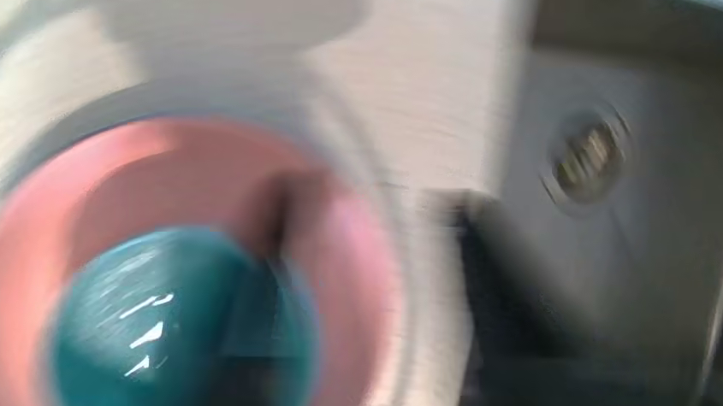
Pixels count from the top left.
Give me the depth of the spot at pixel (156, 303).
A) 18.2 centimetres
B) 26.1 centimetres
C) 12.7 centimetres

B) 26.1 centimetres

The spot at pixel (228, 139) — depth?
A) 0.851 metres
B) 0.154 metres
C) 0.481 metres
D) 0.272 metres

D) 0.272 metres

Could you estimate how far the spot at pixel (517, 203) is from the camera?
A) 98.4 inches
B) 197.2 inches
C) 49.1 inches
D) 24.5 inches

D) 24.5 inches

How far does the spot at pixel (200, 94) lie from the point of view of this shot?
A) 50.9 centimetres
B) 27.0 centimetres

B) 27.0 centimetres

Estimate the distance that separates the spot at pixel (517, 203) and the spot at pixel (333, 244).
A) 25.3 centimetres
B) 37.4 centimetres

B) 37.4 centimetres

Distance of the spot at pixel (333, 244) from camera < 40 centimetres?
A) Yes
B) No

A) Yes

